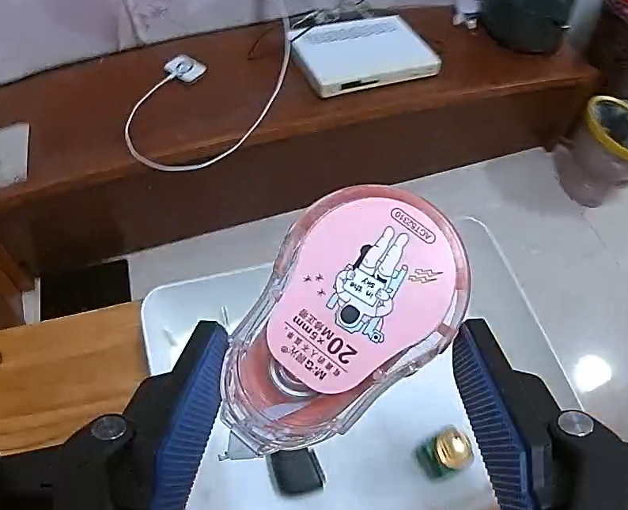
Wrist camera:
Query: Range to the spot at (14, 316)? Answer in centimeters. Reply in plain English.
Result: The spot at (14, 316) has a depth from the camera of 102.1 cm.
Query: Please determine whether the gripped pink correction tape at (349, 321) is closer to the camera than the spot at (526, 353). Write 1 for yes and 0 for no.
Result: 1
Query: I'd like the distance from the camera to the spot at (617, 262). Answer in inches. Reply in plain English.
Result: Looking through the camera, the spot at (617, 262) is about 50.9 in away.
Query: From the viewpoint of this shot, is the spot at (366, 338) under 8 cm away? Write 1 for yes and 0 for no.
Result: 0
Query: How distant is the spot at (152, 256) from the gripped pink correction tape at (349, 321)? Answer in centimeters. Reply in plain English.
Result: The Euclidean distance from the gripped pink correction tape at (349, 321) to the spot at (152, 256) measures 117.2 cm.
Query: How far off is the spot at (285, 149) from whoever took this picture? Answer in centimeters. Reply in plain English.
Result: In this image, the depth of the spot at (285, 149) is roughly 103.8 cm.
